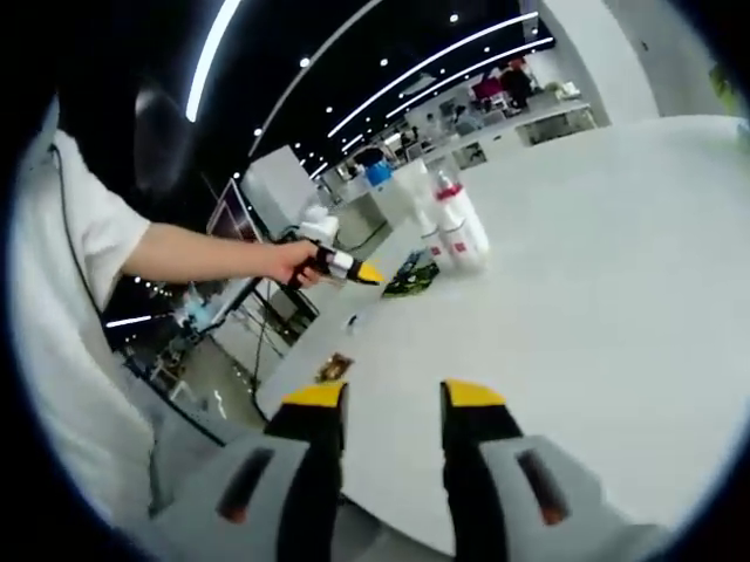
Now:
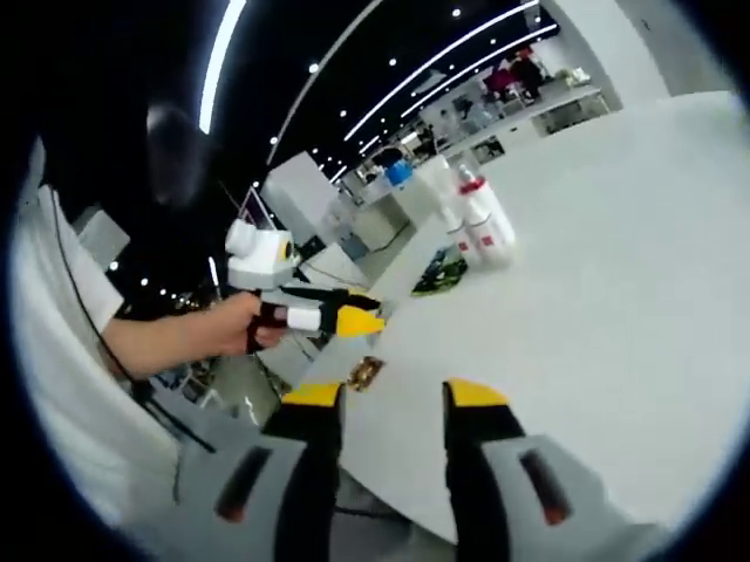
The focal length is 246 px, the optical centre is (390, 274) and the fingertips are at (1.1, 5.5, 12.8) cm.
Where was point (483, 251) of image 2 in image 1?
[455, 256]
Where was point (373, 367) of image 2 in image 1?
[341, 365]
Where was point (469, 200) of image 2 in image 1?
[444, 206]
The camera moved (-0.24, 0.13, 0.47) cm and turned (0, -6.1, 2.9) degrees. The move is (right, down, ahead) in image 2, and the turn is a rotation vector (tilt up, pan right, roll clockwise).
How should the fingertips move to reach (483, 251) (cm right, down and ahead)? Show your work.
Same point in image 1: (455, 256)
Lens distortion: small
With the camera's turn undone = (455, 256) rotated by (0, 6.1, -2.9) degrees = (483, 251)
Disparity in x = 483 − 483 = 0 px, too small to triangulate
Estimated depth ≈ 34.3 cm
Right of the camera ≈ 13.7 cm
Down from the camera ≈ -3.4 cm
Offset = (right, down, depth) − fingertips = (13.7, -3.4, 34.3) − (1.1, 5.5, 12.8) = (12.6, -8.9, 21.5) cm
Between the fingers? no
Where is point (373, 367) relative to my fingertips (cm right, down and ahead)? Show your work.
Same point in image 1: (341, 365)
Lens distortion: small
With the camera's turn undone = (341, 365) rotated by (0, 6.1, -2.9) degrees = (372, 365)
Disparity in y = 365 − 367 = -2 px, too small to triangulate
Estimated depth ≈ 35.3 cm
Right of the camera ≈ -2.6 cm
Down from the camera ≈ 14.1 cm
Offset = (right, down, depth) − fingertips = (-2.6, 14.1, 35.3) − (1.1, 5.5, 12.8) = (-3.7, 8.6, 22.5) cm
Between the fingers? no
